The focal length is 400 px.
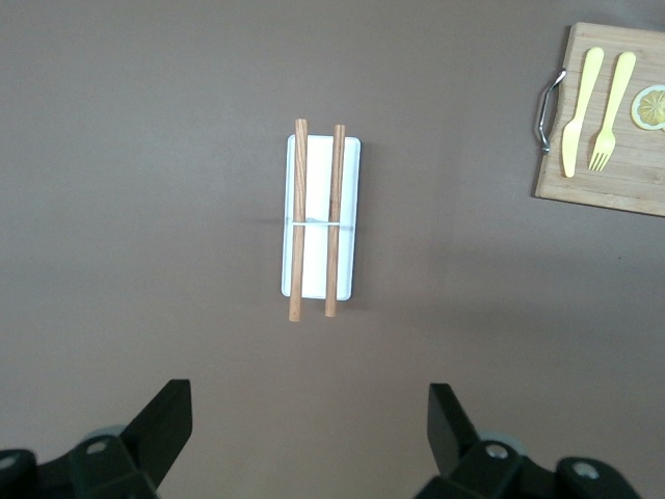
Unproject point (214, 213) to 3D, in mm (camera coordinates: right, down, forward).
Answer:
(-184, -61, 611)

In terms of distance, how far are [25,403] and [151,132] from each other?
496 millimetres

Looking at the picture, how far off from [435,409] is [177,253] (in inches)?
22.04

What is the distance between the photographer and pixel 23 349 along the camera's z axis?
651mm

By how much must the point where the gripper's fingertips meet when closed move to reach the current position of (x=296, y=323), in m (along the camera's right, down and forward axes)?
(-0.050, 0.046, 0.463)

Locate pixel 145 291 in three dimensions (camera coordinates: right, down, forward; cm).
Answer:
(-29.8, 5.9, 63.0)

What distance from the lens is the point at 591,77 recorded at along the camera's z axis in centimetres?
54.7

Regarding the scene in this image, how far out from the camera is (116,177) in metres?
0.610

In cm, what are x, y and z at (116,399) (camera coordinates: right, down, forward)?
(-35.9, 23.9, 65.5)

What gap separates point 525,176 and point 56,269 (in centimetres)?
73.3

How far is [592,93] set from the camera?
0.550m

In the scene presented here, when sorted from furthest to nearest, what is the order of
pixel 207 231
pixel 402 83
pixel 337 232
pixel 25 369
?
1. pixel 25 369
2. pixel 207 231
3. pixel 402 83
4. pixel 337 232

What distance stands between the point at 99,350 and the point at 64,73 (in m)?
0.429

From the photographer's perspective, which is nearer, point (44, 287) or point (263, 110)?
point (263, 110)

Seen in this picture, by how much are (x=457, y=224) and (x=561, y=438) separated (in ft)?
1.247

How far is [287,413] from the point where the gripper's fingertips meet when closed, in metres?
0.524

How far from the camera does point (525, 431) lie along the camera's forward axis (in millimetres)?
632

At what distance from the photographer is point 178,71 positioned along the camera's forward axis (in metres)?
0.586

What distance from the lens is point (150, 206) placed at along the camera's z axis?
2.012ft

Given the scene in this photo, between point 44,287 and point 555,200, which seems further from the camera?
point 44,287

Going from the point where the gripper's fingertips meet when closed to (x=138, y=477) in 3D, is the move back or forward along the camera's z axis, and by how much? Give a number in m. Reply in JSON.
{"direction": "back", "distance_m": 0.075}

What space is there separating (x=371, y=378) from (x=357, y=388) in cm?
2.6

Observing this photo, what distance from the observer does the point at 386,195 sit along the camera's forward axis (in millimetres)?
597

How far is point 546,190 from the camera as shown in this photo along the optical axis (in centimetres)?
57.4

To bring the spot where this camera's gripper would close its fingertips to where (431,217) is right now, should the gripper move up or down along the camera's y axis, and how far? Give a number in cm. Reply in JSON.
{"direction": "up", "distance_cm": 11.6}

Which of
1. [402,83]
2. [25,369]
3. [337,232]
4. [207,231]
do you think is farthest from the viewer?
[25,369]

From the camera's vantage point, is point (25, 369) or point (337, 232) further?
point (25, 369)
